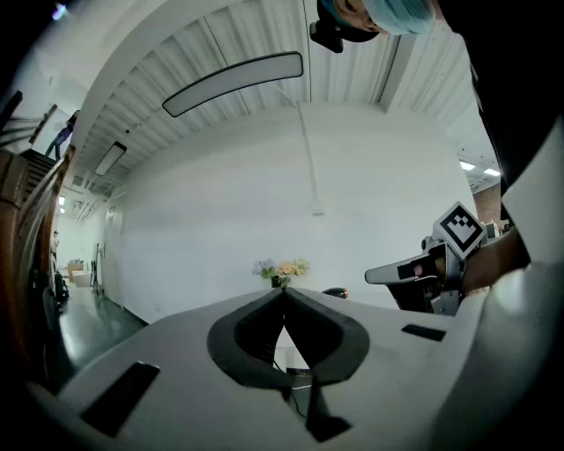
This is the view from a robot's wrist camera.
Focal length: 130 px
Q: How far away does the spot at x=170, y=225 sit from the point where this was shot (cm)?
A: 125.5 cm, roughly.
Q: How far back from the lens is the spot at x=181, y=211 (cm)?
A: The depth is 124.9 cm.
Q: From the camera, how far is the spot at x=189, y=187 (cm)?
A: 128.4 cm or so.
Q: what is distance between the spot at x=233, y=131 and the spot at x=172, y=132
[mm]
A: Looks like 1026 mm.
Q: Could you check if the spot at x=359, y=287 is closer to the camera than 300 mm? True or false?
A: False.
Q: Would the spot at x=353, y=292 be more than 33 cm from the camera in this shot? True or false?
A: True.
